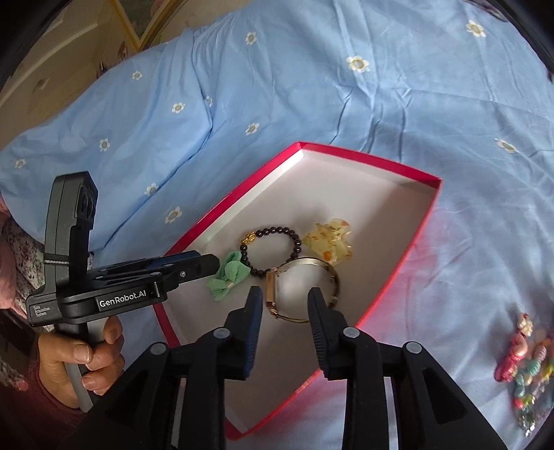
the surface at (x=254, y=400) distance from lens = 12.6 cm
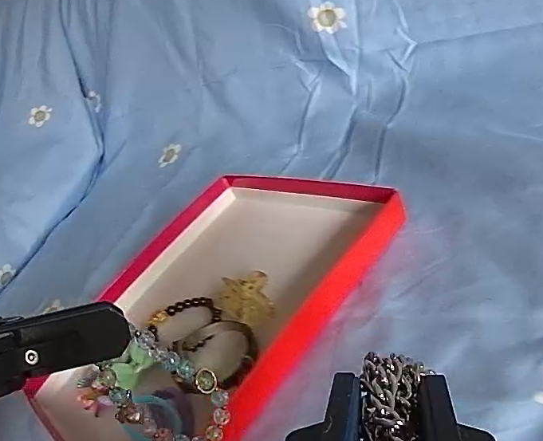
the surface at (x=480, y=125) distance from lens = 40.8 cm
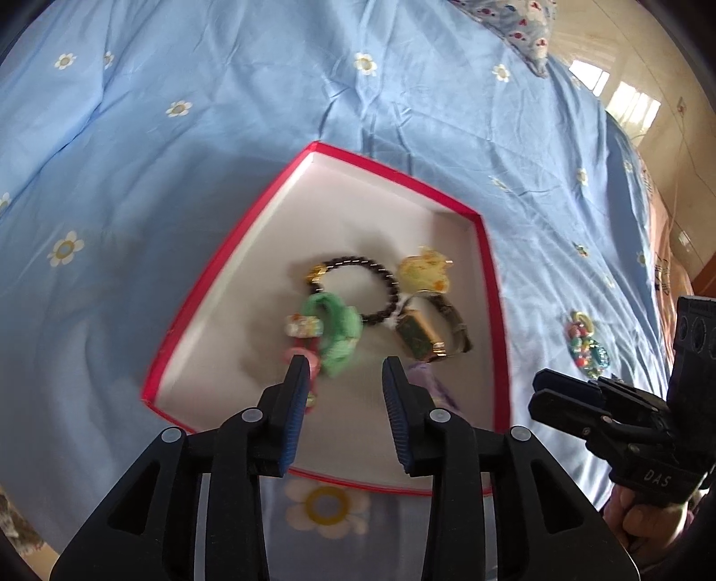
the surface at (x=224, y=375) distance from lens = 14.2 cm
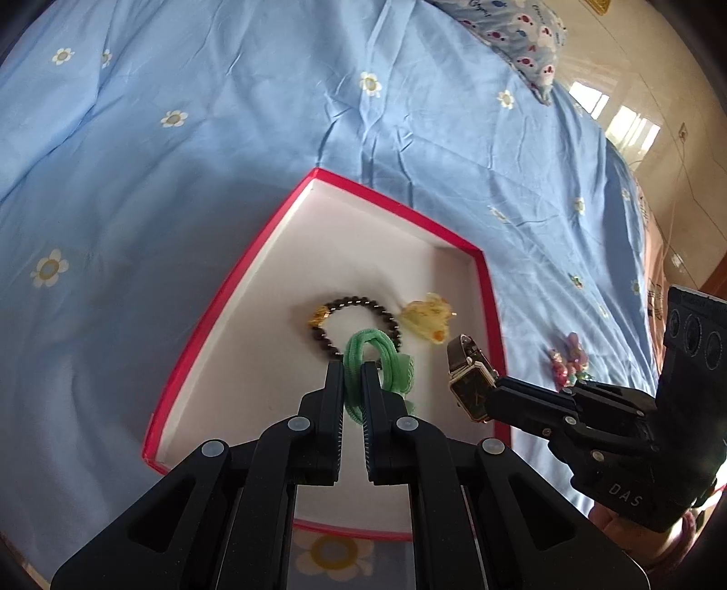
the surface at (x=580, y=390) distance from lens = 12.6 cm
